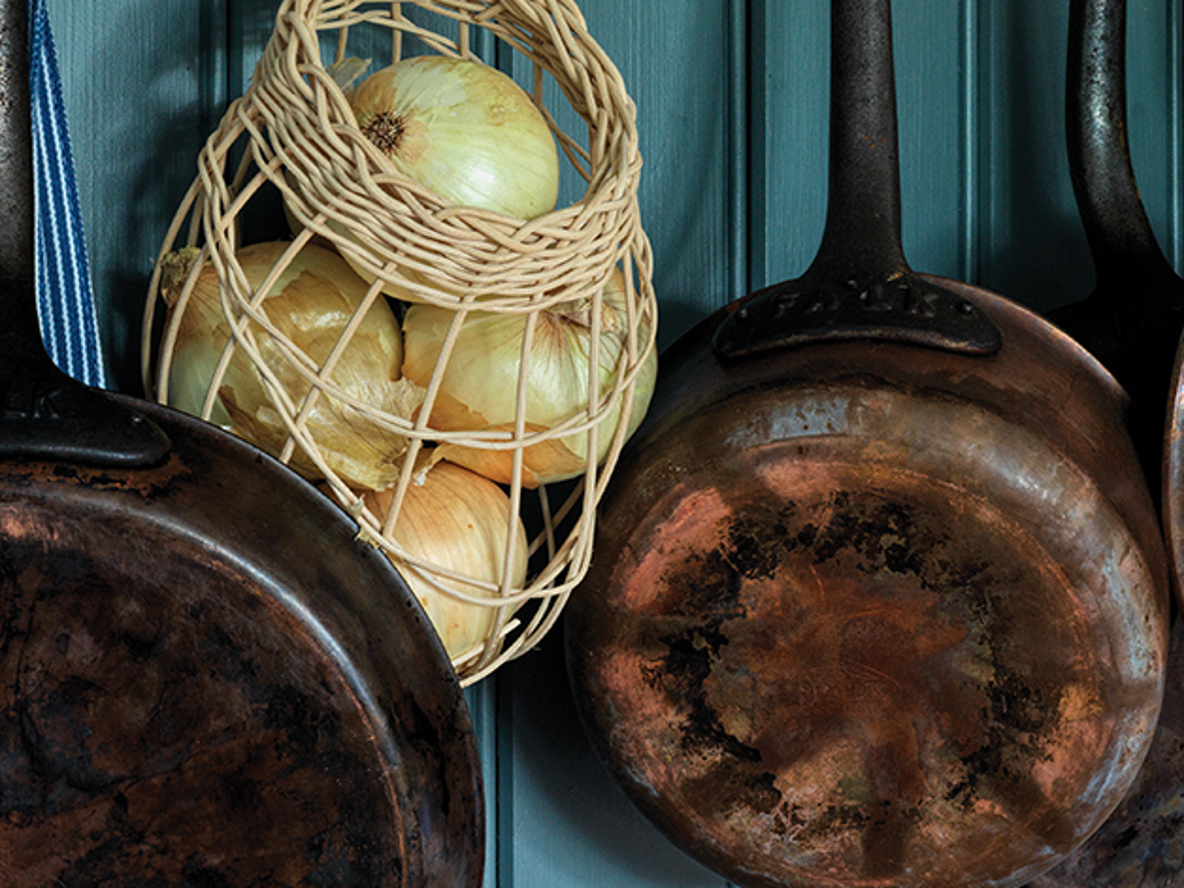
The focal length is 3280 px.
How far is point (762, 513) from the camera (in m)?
1.060
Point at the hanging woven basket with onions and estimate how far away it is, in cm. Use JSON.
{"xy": [425, 251], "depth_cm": 97.4}
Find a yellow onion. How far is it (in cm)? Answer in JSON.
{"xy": [293, 357], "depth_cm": 98.9}
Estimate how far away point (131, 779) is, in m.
0.981
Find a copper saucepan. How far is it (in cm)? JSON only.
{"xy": [875, 542], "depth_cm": 105.9}
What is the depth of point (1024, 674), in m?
1.059
